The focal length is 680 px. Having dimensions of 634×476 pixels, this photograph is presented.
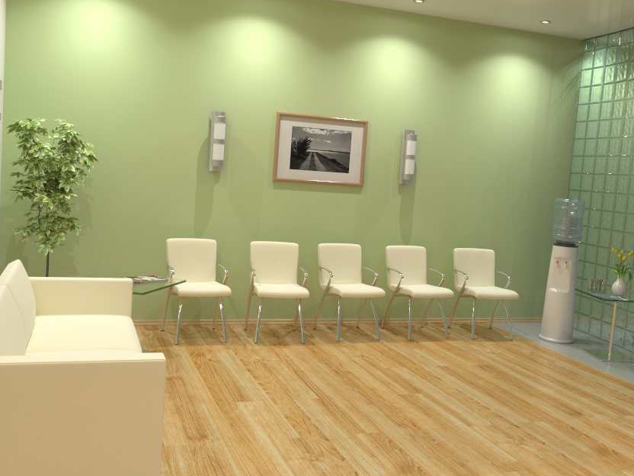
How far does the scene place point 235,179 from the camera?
22.1ft

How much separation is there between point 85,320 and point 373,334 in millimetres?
3251

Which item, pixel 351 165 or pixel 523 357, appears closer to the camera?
pixel 523 357

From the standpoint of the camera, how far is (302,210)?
6.99m

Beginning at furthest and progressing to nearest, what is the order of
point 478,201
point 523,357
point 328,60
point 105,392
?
point 478,201, point 328,60, point 523,357, point 105,392

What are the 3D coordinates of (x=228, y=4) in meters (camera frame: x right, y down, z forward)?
(-0.86, -2.25, 6.50)

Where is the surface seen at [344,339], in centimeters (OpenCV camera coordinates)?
(27, 99, 662)

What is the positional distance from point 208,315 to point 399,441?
311 cm

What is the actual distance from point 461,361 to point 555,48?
396 centimetres

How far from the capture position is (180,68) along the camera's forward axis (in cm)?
642

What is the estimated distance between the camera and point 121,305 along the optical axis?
190 inches

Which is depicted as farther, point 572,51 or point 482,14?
point 572,51

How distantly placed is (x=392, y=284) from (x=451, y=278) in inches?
37.3

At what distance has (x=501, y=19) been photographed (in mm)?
7173

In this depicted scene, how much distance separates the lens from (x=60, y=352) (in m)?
3.77

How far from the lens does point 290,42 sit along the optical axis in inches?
265

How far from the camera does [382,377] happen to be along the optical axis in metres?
5.47

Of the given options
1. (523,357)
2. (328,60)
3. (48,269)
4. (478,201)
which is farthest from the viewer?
(478,201)

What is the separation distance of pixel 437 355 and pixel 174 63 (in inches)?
145

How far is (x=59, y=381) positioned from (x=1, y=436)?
0.32m

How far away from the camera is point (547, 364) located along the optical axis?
20.5 ft

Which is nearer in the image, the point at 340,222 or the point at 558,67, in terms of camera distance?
the point at 340,222

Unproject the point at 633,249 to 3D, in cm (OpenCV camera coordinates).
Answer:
(326, 11, 698)
